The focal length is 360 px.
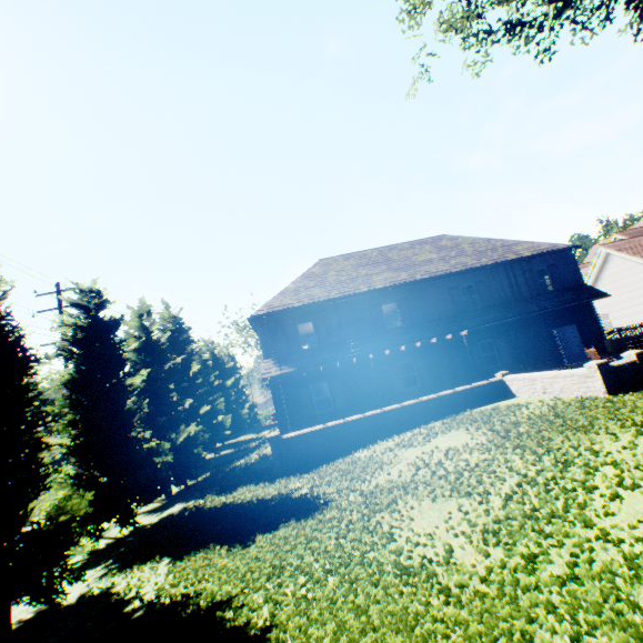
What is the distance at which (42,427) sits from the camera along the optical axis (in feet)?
32.7

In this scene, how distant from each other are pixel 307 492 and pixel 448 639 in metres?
7.75

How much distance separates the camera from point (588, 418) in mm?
8265

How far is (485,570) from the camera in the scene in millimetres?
4083

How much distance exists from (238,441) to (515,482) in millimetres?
26803

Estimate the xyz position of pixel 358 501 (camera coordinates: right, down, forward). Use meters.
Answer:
(0.85, 4.08, 8.07)

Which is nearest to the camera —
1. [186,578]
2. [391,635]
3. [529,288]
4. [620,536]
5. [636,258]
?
[391,635]

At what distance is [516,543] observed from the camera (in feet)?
14.4

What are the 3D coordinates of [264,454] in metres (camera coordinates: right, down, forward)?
(-2.77, 6.62, 17.85)

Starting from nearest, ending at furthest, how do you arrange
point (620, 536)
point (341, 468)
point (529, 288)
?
point (620, 536)
point (341, 468)
point (529, 288)

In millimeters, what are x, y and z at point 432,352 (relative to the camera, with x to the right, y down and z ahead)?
(6413, 1787, 20181)

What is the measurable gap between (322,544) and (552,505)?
3902 mm

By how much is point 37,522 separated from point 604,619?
1250 cm

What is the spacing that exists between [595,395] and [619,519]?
7557 mm

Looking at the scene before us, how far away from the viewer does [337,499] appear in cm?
891

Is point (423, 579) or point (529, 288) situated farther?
point (529, 288)

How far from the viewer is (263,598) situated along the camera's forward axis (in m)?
5.68

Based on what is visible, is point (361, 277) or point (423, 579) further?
point (361, 277)

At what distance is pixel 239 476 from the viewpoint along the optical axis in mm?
16514

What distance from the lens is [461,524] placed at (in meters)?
5.46

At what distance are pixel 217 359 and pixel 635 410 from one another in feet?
113

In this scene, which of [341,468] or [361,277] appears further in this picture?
[361,277]

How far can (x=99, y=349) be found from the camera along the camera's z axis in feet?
46.6
